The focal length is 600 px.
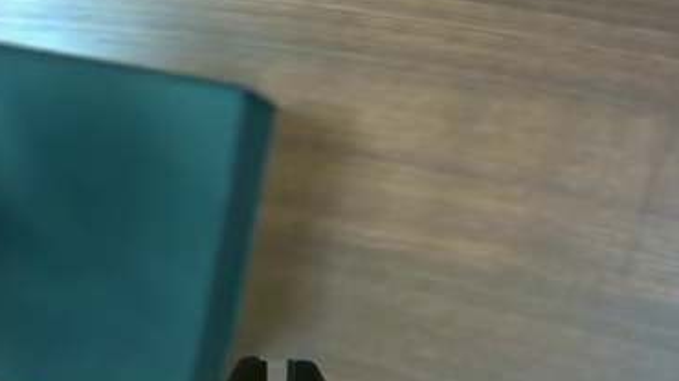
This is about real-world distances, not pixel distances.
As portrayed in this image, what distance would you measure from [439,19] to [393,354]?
20.1 cm

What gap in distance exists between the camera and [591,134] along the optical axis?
1.150 ft

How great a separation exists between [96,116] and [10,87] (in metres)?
0.052

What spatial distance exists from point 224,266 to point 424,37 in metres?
0.177

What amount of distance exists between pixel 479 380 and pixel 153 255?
0.203 meters

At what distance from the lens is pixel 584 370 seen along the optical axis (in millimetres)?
356

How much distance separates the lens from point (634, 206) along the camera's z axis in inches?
13.79

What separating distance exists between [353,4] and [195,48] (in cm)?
10.2

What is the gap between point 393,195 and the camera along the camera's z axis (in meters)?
0.361

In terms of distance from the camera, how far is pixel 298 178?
36.6 centimetres

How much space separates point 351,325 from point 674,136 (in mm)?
211

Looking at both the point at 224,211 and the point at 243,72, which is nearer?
the point at 224,211

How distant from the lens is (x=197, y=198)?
0.287 m

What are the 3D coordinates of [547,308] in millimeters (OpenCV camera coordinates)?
(118, 67, 357)

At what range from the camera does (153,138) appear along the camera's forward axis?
0.287 m

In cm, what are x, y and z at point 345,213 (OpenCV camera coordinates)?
(0.3, 1.4, 36.4)

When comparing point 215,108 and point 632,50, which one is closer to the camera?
point 215,108

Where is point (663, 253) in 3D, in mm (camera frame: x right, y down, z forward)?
(178, 35, 350)

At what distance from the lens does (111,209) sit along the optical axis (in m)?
0.291

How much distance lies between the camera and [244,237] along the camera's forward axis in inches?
13.95

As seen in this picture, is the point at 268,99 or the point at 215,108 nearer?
the point at 215,108
